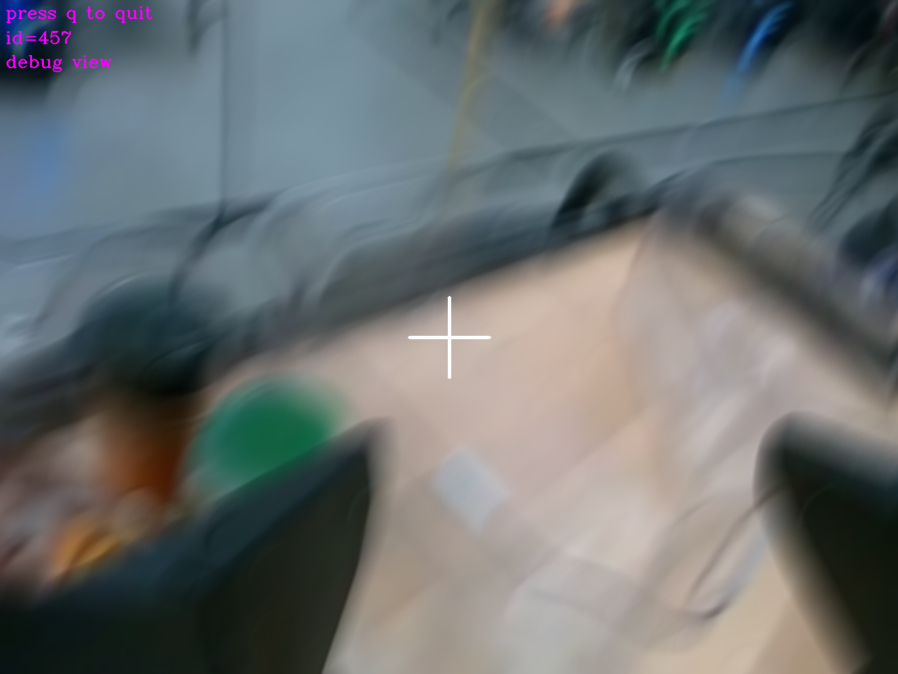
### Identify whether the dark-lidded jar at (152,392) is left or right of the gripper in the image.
Left

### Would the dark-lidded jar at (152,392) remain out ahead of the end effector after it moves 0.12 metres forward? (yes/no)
No

